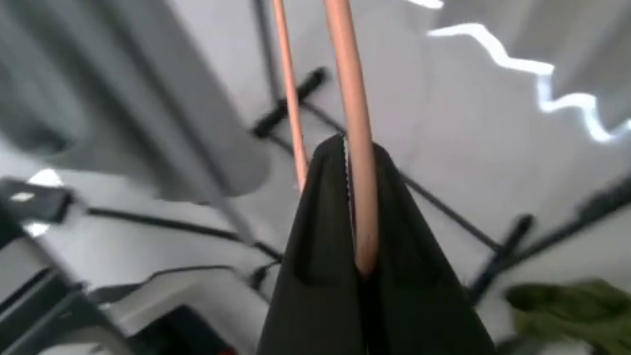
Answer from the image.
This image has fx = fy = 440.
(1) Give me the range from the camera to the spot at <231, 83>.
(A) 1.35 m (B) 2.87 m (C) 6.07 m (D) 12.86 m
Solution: A
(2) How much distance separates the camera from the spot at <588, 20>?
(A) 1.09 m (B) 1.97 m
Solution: A
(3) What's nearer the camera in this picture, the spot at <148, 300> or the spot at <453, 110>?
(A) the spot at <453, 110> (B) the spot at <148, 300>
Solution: B
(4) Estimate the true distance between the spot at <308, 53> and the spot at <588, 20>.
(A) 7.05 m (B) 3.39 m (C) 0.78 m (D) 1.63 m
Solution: C
